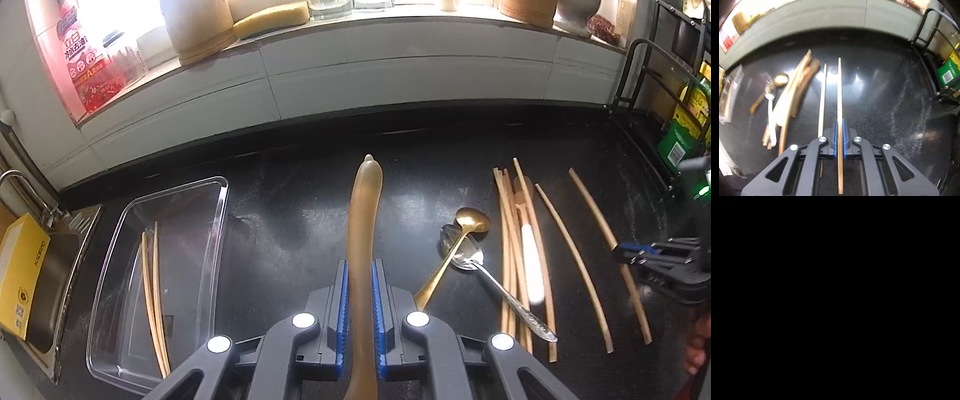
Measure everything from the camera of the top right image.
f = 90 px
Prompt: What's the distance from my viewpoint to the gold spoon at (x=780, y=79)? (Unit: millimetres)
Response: 200 millimetres

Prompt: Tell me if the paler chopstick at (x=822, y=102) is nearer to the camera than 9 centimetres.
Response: no

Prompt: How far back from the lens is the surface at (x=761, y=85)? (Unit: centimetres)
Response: 20 centimetres

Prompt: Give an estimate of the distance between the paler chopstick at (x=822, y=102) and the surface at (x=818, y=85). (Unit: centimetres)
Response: 4 centimetres

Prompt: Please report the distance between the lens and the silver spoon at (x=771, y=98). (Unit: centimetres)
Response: 18 centimetres

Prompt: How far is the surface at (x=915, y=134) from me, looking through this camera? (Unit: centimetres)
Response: 14 centimetres

